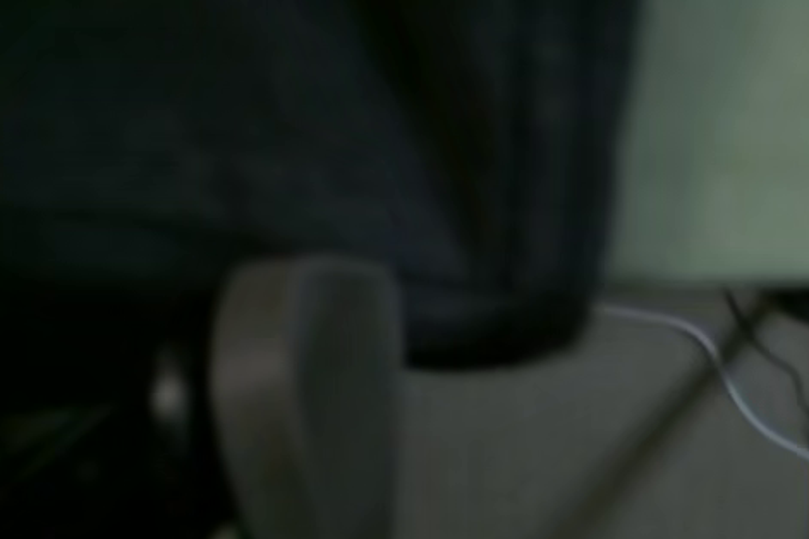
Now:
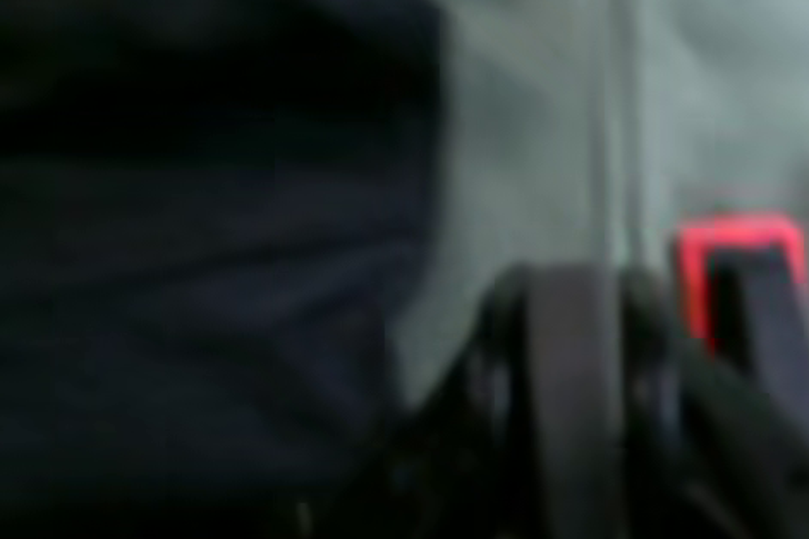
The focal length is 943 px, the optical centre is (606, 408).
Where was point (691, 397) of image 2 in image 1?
on the gripper
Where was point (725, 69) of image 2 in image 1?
out of view
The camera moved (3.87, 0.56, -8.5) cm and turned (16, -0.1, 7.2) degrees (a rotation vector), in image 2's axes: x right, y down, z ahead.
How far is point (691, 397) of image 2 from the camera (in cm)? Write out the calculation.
Same point in image 1: it moves with the camera, so can't triangulate
Depth: about 9.2 cm
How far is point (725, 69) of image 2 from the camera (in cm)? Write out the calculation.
Same point in image 1: out of view, so can't triangulate
Depth: about 20.5 cm
